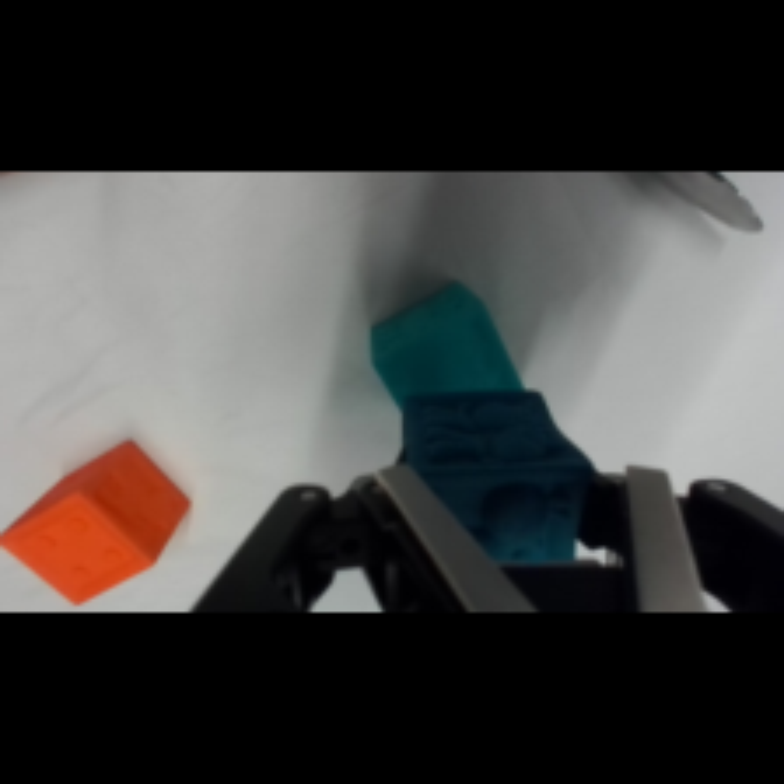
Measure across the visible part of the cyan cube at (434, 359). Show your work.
Physical size ≈ 5.3 cm
Endpoints: (387, 383), (496, 329)
Apparent size = √((496 - 387)² + (383 - 329)²) = 122 px
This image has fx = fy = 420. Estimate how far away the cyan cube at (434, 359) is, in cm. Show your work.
Depth = focal length · physical size / apparent size = 420 · 5.3 / 122 = 18.2 cm
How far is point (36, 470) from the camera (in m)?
0.25
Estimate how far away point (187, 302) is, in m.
0.22
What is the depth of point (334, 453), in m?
0.26
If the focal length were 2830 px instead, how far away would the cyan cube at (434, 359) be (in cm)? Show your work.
Depth = focal length · physical size / apparent size = 2830 · 5.3 / 122 = 122.9 cm
